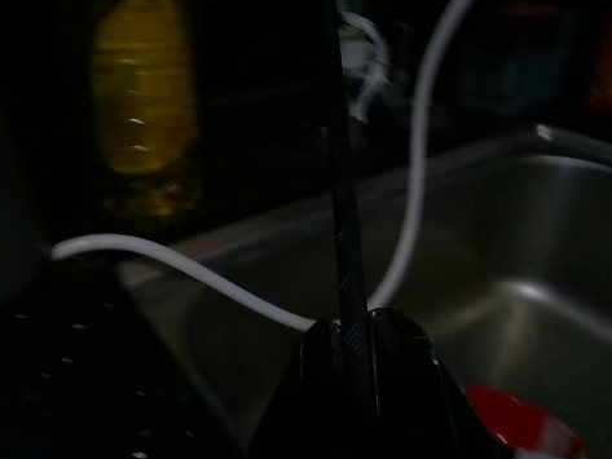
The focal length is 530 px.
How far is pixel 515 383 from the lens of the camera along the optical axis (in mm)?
541

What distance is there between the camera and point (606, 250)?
1.864 ft

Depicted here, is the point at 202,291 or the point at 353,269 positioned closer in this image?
the point at 353,269

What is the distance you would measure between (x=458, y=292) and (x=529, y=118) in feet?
0.708

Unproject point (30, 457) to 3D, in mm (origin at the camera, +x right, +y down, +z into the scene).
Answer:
(-116, 96, 213)

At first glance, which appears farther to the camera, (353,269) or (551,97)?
(551,97)

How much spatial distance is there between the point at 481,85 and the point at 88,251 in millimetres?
456

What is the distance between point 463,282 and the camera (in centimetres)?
60.4

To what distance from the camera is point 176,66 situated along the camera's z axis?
36.2cm

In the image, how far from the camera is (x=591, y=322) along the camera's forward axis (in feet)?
1.924

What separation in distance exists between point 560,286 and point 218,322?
43.6 centimetres

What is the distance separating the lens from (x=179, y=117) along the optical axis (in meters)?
0.379

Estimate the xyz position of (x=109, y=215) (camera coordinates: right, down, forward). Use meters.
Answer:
(-0.144, -0.011, 0.382)

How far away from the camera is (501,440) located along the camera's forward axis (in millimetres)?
482

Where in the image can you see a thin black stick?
(340,195)

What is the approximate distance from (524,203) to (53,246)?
0.485 meters

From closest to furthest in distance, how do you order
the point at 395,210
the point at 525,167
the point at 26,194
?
1. the point at 26,194
2. the point at 395,210
3. the point at 525,167

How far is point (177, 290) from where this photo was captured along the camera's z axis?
0.357 meters
